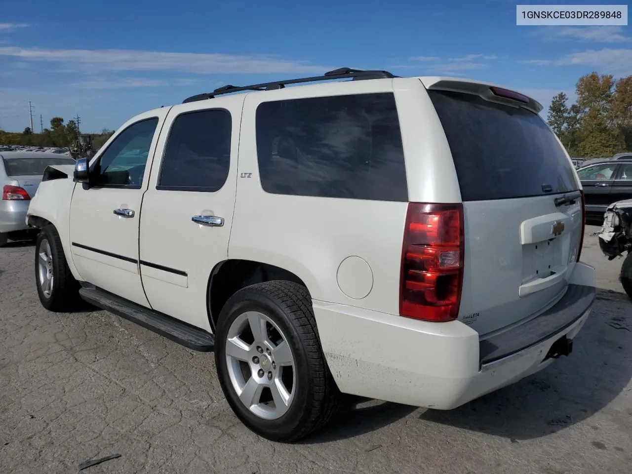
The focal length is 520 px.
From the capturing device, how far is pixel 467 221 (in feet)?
7.64

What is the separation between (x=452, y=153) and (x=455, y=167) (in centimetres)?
7

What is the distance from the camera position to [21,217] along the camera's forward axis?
27.5ft

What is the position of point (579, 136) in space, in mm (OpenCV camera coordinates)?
(27008, -10333, 52969)

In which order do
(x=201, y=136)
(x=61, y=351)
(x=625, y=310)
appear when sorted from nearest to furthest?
(x=201, y=136) < (x=61, y=351) < (x=625, y=310)

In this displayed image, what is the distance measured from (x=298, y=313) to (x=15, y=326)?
3391 millimetres

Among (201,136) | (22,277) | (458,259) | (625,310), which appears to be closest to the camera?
(458,259)

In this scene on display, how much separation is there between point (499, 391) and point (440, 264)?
171 cm

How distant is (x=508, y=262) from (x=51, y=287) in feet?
13.9

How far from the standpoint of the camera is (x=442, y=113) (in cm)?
248

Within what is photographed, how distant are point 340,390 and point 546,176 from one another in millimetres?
1741

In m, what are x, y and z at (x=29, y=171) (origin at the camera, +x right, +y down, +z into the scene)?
(-4.93, -1.12, 8.90)

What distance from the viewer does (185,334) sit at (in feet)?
11.2

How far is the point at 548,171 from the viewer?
123 inches

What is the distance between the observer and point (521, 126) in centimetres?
305

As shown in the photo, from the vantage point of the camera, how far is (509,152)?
282 centimetres

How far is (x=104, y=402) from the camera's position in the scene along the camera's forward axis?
3.31 metres

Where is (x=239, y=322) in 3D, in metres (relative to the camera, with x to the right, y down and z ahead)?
(-0.43, 0.49, 2.94)

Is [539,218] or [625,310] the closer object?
[539,218]

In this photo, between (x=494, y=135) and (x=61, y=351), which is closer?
(x=494, y=135)

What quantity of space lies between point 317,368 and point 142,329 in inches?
102

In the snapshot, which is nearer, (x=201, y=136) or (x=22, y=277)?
(x=201, y=136)

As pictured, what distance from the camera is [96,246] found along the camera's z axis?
4.18 meters
